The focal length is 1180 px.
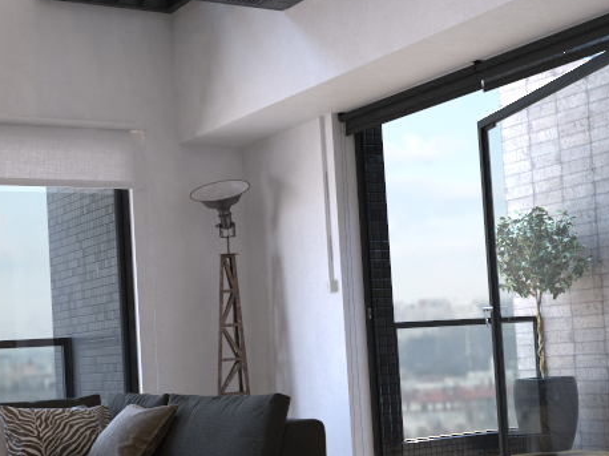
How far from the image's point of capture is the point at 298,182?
6343 millimetres

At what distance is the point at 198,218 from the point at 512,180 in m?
1.81

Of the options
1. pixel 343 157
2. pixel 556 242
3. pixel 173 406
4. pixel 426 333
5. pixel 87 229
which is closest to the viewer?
pixel 173 406

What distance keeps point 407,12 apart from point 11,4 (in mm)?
2476

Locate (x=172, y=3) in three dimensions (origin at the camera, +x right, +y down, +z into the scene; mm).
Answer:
(-729, -1242, 6655)

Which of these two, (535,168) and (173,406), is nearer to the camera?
(173,406)

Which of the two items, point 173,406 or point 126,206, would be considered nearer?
point 173,406

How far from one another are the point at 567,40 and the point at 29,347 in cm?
322

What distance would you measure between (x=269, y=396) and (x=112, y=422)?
1039 millimetres

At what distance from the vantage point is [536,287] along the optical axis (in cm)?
576

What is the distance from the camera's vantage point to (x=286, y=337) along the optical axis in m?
6.45

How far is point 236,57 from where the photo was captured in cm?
610

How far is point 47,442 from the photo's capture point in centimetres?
521

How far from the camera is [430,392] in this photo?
8.74m

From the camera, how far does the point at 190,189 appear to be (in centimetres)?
671

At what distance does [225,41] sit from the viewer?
6.21 meters

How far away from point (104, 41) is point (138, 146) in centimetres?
60

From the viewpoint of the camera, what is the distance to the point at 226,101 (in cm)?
619

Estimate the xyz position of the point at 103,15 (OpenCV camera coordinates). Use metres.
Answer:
(-1.09, -1.16, 6.57)

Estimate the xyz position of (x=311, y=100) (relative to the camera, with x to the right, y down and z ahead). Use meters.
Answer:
(0.04, -0.61, 5.74)

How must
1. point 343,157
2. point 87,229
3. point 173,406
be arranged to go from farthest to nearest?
point 87,229
point 343,157
point 173,406

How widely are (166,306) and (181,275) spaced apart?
0.64 feet

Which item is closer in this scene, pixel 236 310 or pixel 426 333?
pixel 236 310
